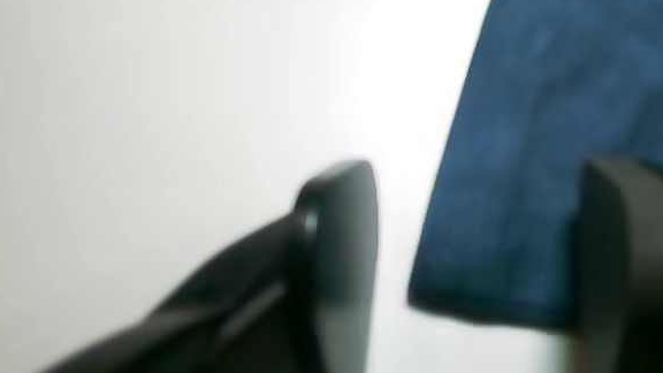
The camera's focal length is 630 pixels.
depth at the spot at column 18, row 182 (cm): 13.4
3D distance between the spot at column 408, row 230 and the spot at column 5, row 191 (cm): 7.5
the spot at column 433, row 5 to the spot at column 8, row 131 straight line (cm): 8.8
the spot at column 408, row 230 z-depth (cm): 12.7
